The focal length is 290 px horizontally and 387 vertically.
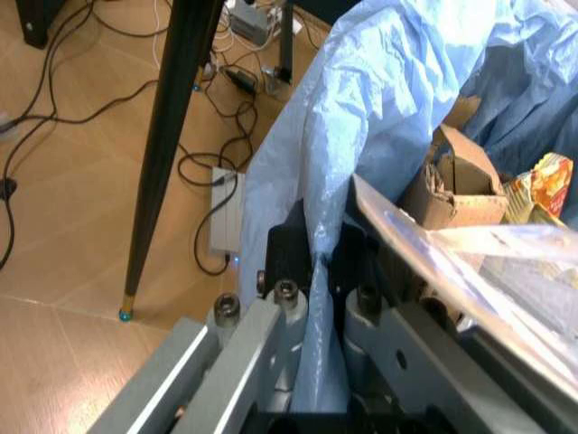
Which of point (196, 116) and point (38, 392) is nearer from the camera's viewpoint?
point (38, 392)

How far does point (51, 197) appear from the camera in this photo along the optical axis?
2.612ft

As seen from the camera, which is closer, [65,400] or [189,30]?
[189,30]

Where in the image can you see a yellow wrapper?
(544, 183)

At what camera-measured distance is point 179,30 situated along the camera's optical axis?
344 millimetres

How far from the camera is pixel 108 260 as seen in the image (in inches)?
31.00

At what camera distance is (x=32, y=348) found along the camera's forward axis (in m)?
0.650

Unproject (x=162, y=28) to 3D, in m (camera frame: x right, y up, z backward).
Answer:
(-0.536, 0.628, -1.255)

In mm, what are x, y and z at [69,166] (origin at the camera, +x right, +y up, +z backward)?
(-634, 121, -851)

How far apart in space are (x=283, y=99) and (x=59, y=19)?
889 mm

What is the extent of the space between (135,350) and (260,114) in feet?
2.809

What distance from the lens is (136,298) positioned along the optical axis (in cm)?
77.5

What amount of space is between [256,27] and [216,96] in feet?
1.401

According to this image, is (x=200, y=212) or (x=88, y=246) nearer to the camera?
(x=88, y=246)

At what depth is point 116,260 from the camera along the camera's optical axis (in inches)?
31.29

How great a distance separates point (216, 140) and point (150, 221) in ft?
2.088

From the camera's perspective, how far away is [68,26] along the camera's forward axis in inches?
41.67

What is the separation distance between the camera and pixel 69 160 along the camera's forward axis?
85.8 centimetres
